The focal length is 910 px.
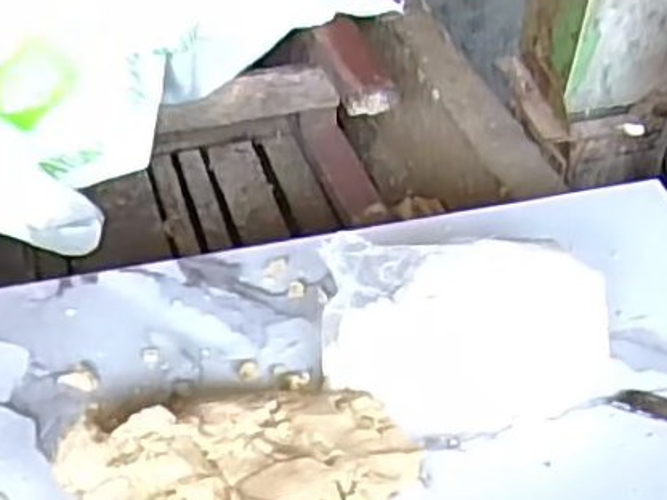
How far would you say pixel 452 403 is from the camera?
516 mm

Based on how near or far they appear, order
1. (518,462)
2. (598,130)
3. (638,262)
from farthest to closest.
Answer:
(598,130) → (638,262) → (518,462)

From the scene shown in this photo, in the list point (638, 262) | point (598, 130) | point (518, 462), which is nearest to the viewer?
point (518, 462)

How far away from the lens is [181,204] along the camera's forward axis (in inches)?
47.66

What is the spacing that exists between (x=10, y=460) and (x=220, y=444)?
0.119 metres

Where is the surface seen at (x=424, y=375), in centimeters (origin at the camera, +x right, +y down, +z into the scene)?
(5.3, 7.3, 51.7)

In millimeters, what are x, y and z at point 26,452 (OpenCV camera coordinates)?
(-161, 109, 504)

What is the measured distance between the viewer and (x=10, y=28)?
0.951m

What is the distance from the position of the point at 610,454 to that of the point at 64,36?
69.6 centimetres

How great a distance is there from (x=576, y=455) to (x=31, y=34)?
70.3 centimetres

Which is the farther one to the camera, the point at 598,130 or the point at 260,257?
the point at 598,130

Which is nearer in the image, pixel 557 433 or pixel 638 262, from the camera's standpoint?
pixel 557 433

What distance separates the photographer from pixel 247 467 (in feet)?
1.497

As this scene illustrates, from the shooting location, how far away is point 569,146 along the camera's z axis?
1.006 metres

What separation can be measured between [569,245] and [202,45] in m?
0.568

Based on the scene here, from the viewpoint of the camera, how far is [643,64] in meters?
1.000

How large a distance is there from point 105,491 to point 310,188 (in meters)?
0.811

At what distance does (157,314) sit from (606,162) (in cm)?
63.1

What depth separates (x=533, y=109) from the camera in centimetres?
103.3

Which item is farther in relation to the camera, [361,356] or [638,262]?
[638,262]

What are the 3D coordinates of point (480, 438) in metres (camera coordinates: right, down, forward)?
(0.084, 0.107, 0.505)

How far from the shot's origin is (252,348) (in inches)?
21.85

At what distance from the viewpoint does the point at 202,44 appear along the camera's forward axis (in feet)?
3.440
